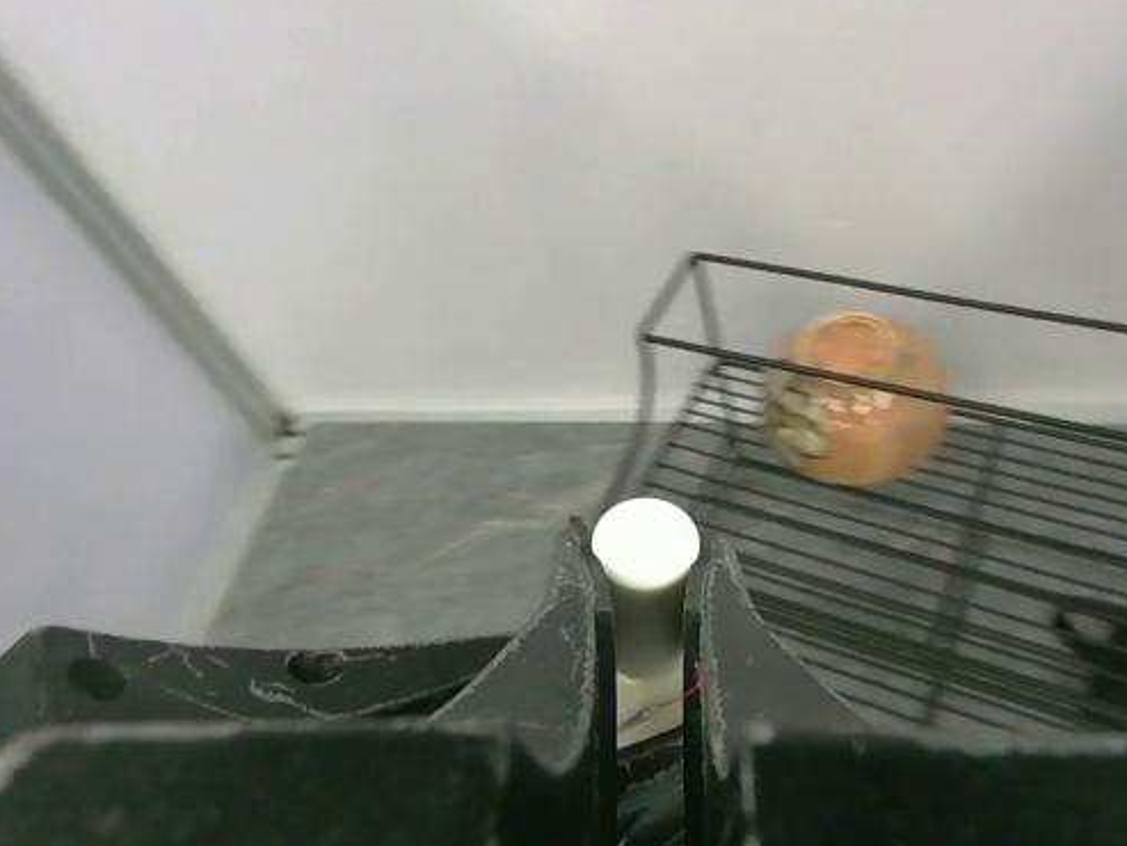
Relative to the brown jar at (851,435), does the white cap at (643,538) belong to the foreground or the background of the shot? The foreground
A curtain drawn sideways across the camera's view hides the brown jar at (851,435) sooner than the white cap at (643,538). Was it drawn from the right or left? Right
When the wrist drifts left in the image from above the white cap at (643,538), is it going toward or away from the brown jar at (851,435)? Away from
